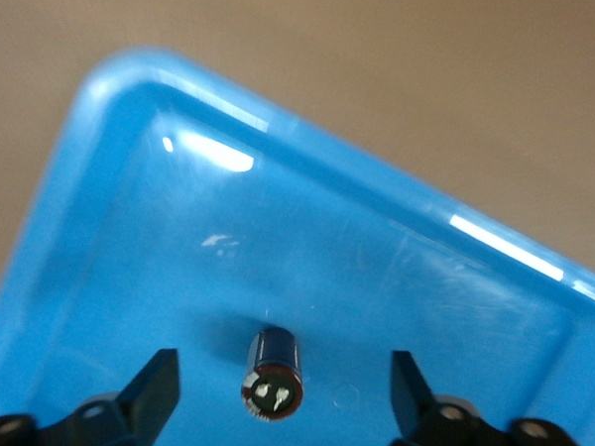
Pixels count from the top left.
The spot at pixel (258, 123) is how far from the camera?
7.2 inches, roughly.
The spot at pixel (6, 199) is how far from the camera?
8.5 inches, roughly.
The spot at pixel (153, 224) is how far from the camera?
8.5 inches, roughly.
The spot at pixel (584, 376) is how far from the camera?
8.8 inches, roughly.
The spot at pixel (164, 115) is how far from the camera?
8.2 inches, roughly.
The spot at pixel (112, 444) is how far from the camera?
3.4 inches, roughly.
